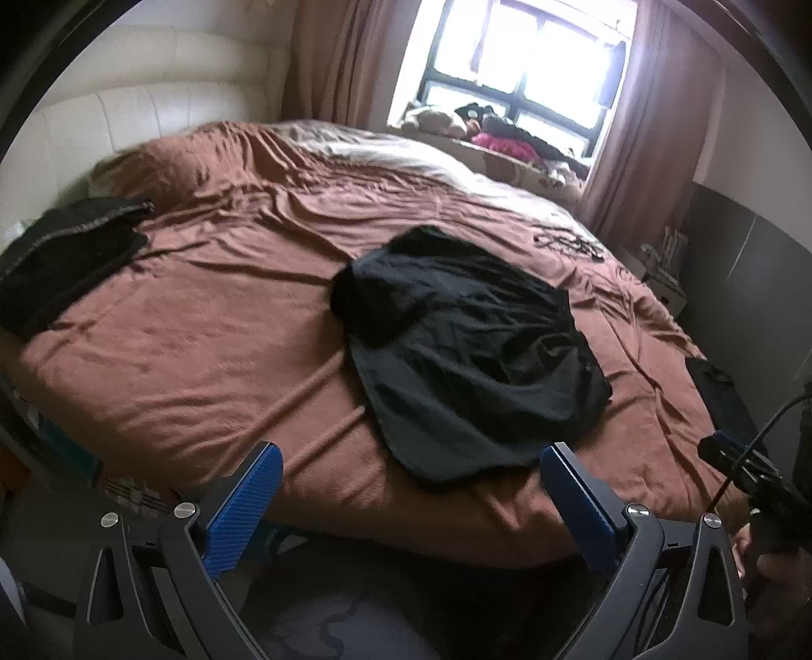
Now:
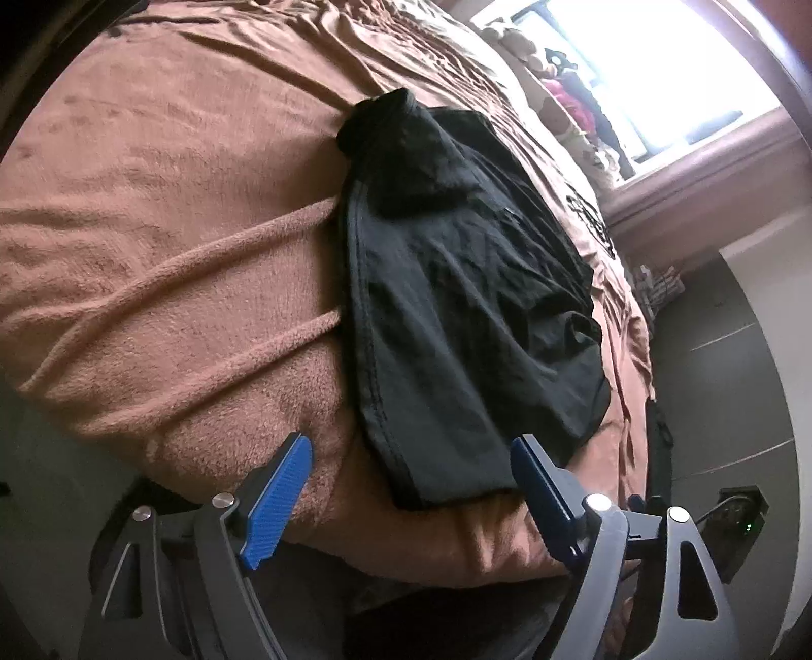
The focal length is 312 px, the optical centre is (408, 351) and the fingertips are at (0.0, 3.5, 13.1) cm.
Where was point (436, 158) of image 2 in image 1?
[390, 296]
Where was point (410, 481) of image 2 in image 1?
[424, 473]
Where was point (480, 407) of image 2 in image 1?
[471, 428]
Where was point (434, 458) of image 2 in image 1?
[438, 460]
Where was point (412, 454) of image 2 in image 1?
[423, 461]
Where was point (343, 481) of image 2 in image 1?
[389, 482]
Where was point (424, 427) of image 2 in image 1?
[430, 447]
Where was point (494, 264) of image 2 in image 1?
[460, 339]
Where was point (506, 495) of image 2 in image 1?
[511, 474]
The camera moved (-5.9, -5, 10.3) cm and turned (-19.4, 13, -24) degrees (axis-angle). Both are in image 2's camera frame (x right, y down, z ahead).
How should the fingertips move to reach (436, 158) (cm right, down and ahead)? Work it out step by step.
Match in image 1: (390, 296)
Lens distortion: significant, but it mostly cancels in the depth
With the camera's turn undone = (390, 296) rotated by (19.4, -13, 24) degrees = (364, 155)
Shift in x = 364 - 436 = -72 px
Pixels from centre = 364 - 408 = -44 px
Depth = (focal length × move right - pixels from centre × move ahead) / shift = (312 × (-5.9) - (-44) × 10.3) / (-72) = (-1840.8 - (-453.2)) / (-72) = -1387.6 / (-72) = 19.3 cm
Right of the camera ≈ 2.0 cm
Down from the camera ≈ -14.0 cm
Offset = (right, down, depth) - fingertips = (2.0, -14.0, 19.3) - (0.0, 3.5, 13.1) = (2.0, -17.5, 6.2) cm
Between the fingers? no
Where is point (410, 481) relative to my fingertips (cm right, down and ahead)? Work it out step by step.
Match in image 1: (424, 473)
Lens distortion: small
With the camera's turn undone = (424, 473) rotated by (19.4, -13, 24) degrees = (327, 348)
Shift in y = 348 - 481 = -133 px
Pixels from centre = 348 - 351 = -3 px
Depth = (focal length × move down - pixels from centre × move ahead) / shift = (312 × (-5) - (-3) × 10.3) / (-133) = (-1560 - (-30.9)) / (-133) = -1529.1 / (-133) = 11.5 cm
Right of the camera ≈ 0.1 cm
Down from the camera ≈ 5.1 cm
Offset = (right, down, depth) - fingertips = (0.1, 5.1, 11.5) - (0.0, 3.5, 13.1) = (0.1, 1.6, -1.6) cm
Between the fingers? maybe
